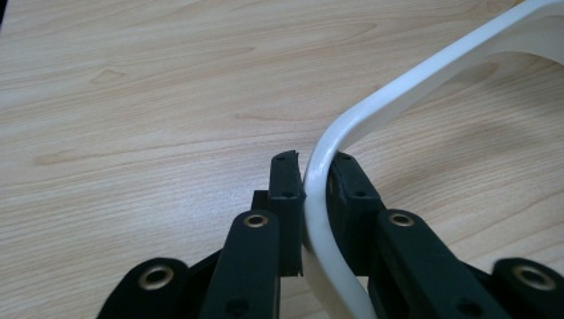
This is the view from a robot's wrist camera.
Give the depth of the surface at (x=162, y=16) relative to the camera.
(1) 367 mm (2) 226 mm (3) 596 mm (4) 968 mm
(2)
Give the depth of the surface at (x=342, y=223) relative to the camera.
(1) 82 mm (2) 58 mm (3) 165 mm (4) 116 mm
(1)
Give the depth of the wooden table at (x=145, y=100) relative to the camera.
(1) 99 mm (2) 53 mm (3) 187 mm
(3)
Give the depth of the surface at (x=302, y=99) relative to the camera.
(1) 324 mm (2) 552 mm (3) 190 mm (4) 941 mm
(3)
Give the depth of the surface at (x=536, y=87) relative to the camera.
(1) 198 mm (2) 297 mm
(1)
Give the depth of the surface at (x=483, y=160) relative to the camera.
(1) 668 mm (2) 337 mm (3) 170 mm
(3)
